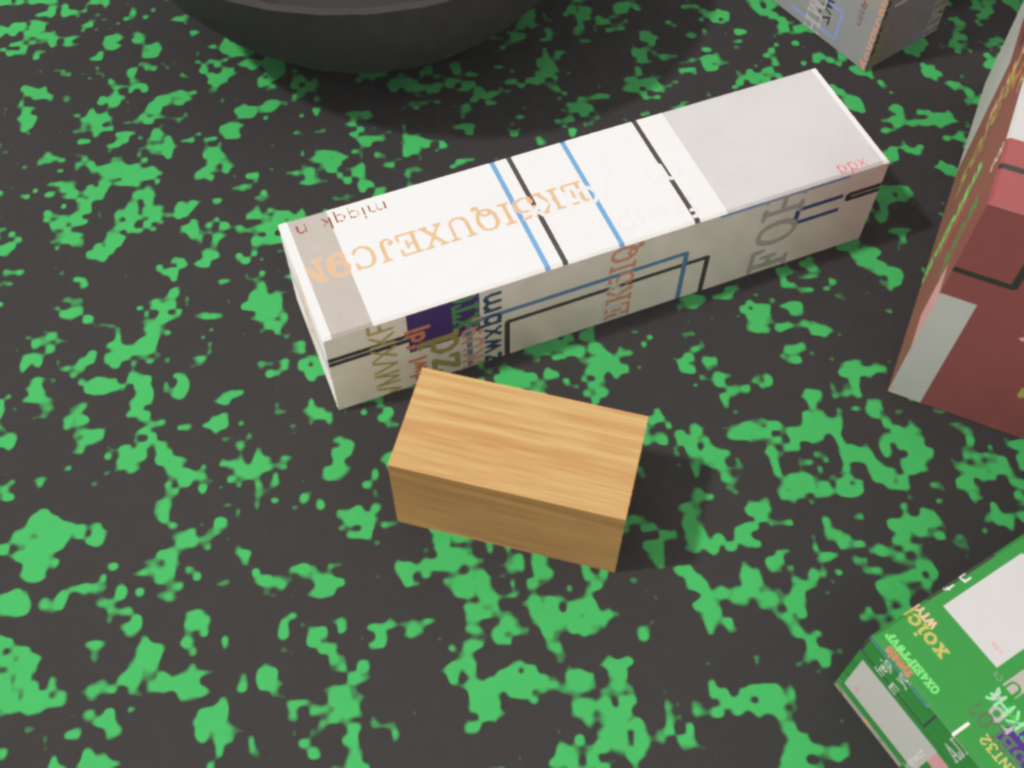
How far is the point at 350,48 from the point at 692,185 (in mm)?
117

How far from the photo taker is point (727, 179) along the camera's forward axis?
0.338m

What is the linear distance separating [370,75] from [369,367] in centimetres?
14.1

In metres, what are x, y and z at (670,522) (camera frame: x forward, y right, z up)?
(0.318, 0.044, -0.039)

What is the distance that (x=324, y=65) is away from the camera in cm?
37.6

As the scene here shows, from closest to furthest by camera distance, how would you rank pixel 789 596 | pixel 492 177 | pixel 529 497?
1. pixel 529 497
2. pixel 789 596
3. pixel 492 177

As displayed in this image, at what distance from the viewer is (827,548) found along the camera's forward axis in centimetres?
31.4

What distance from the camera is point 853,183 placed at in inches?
13.59

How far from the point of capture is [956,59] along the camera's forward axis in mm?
421

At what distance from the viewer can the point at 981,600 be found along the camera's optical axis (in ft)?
0.875

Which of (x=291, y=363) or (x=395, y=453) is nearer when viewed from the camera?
(x=395, y=453)

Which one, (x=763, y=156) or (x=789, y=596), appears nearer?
(x=789, y=596)

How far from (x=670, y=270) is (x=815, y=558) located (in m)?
0.096

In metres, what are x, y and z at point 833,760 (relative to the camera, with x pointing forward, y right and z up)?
(0.283, 0.080, -0.094)

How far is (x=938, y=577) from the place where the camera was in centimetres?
30.9

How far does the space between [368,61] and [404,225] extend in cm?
7.4

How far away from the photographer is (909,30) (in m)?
0.415

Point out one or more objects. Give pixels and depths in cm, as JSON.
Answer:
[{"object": "box", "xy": [578, 233], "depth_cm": 32.6}]
